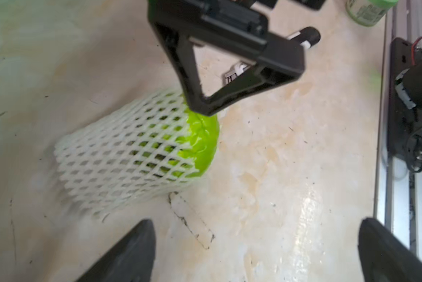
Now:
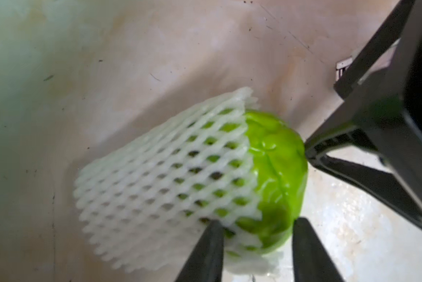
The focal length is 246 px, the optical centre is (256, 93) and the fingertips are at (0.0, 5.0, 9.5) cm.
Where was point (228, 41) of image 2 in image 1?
[149, 71]
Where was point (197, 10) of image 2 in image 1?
[124, 55]
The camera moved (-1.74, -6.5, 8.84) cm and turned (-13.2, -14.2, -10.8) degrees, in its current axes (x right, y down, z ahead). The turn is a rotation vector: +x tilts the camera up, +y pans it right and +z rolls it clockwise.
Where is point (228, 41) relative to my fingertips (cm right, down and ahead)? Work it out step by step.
In image 1: (149, 71)
Lens distortion: small
Without the rotation = (149, 71) rotated by (13.2, 14.2, 10.8) degrees = (223, 1)
Disparity in y = 1 − 41 = -40 px
Pixels from centre = 1 − 93 = -92 px
Depth = (focal length × move down − pixels from centre × move ahead) / disparity = (246 × (-6.5) − (-92) × 8.84) / (-40) = (-1599 − (-813.28)) / (-40) = -785.72 / (-40) = 19.6 cm
Right of the camera ≈ -2.3 cm
Down from the camera ≈ -3.9 cm
Offset = (right, down, depth) − fingertips = (-2.3, -3.9, 19.6) − (0.0, 5.0, 9.5) = (-2.3, -8.9, 10.1) cm
Between the fingers? no
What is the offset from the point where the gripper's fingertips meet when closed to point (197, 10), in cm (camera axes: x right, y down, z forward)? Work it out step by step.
In image 1: (124, 55)
Lens distortion: small, but non-square pixels can throw off triangulation
Estimated depth ≈ 19.3 cm
Right of the camera ≈ -4.6 cm
Down from the camera ≈ -6.1 cm
Offset = (right, down, depth) − fingertips = (-4.6, -6.1, 19.3) − (0.0, 5.0, 9.5) = (-4.6, -11.1, 9.8) cm
Between the fingers? no
